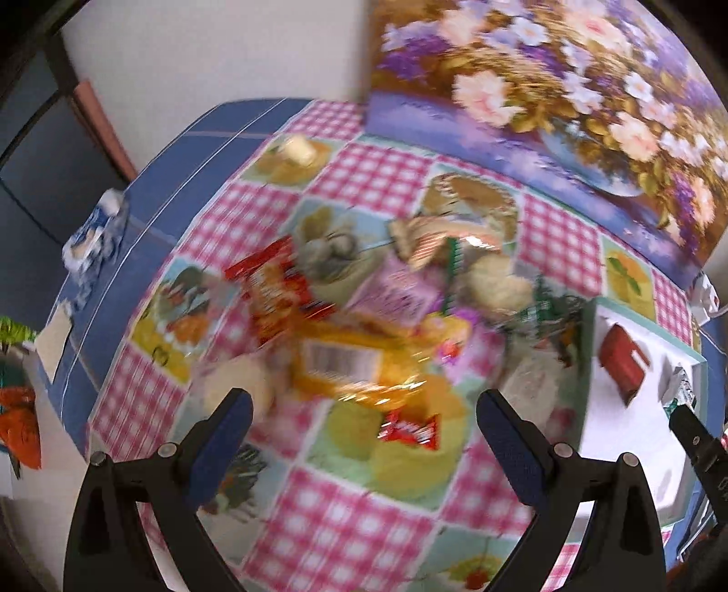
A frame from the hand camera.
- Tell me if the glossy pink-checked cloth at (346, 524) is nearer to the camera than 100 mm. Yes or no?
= No.
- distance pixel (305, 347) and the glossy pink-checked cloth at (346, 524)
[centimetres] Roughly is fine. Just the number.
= 14
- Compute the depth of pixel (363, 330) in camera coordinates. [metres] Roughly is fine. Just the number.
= 0.22
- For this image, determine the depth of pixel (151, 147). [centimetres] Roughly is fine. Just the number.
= 72
